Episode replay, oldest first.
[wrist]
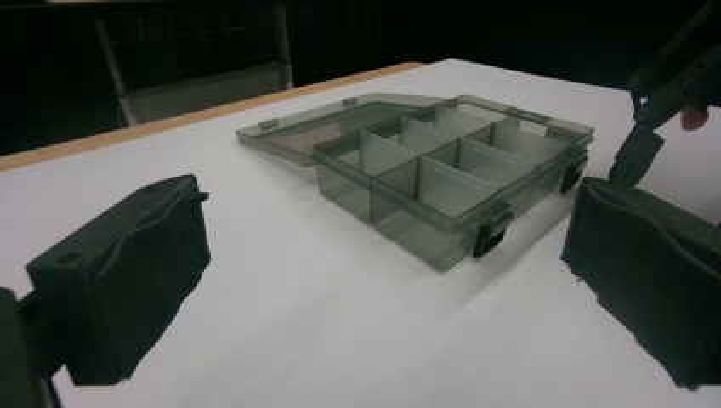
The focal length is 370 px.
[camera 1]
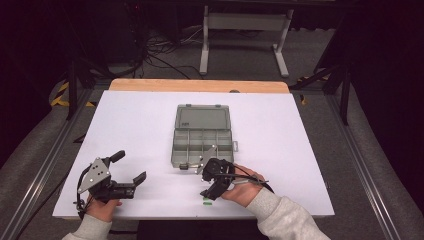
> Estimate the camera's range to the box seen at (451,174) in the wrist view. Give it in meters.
roughly 0.244 metres
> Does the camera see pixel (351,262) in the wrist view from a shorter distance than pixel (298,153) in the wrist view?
yes
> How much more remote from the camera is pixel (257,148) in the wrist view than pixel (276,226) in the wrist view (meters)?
roughly 0.093 metres
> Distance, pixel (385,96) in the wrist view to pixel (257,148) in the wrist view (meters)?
roughly 0.216 metres
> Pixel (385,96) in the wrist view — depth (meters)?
roughly 0.499 metres
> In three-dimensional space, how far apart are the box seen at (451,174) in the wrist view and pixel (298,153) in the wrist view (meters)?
roughly 0.128 metres
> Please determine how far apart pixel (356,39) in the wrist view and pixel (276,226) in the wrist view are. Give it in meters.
roughly 1.960 metres
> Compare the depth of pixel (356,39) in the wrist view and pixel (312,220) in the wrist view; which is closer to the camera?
pixel (312,220) in the wrist view
